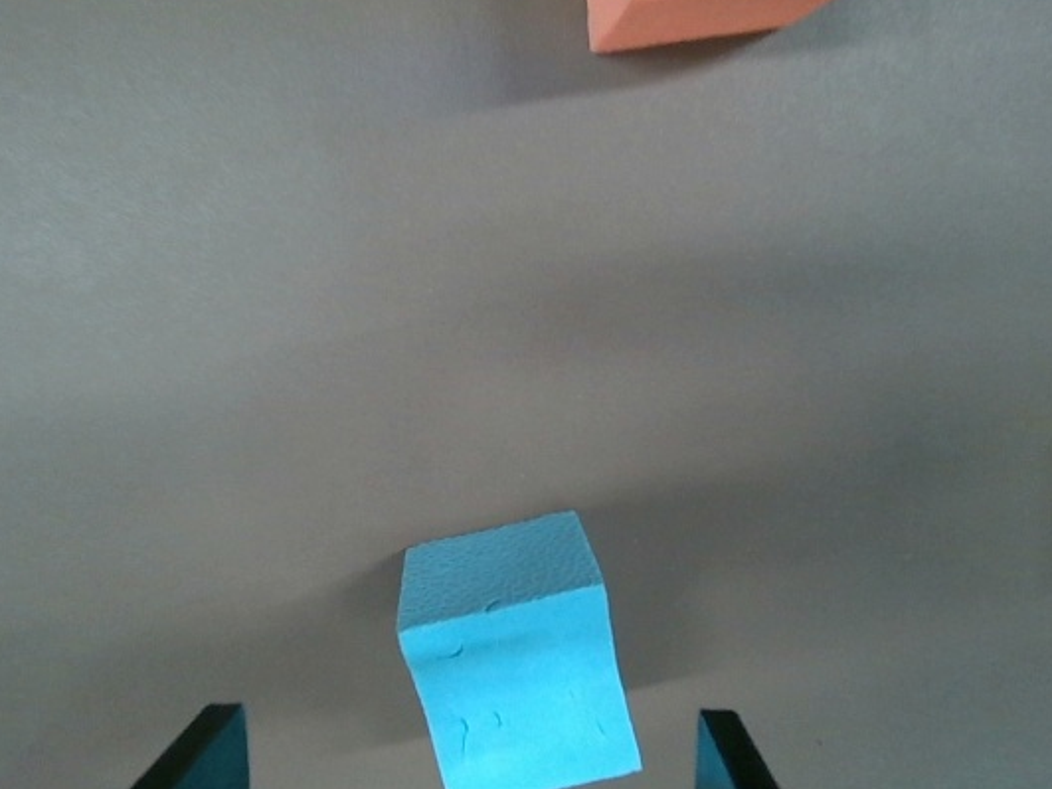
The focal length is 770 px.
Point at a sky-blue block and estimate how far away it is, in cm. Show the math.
Pixel: (505, 623)
Edge pixels: (416, 685), (612, 637)
Apparent span = sqrt((612 - 416)**2 + (685 - 637)**2) = 202 px
Actual span ~ 5.6 cm
Distance = focal length * actual span / apparent span = 770 * 5.6 / 202 = 21.3 cm
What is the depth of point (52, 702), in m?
0.268
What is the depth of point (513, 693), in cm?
21.3
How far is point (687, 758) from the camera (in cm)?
29.6
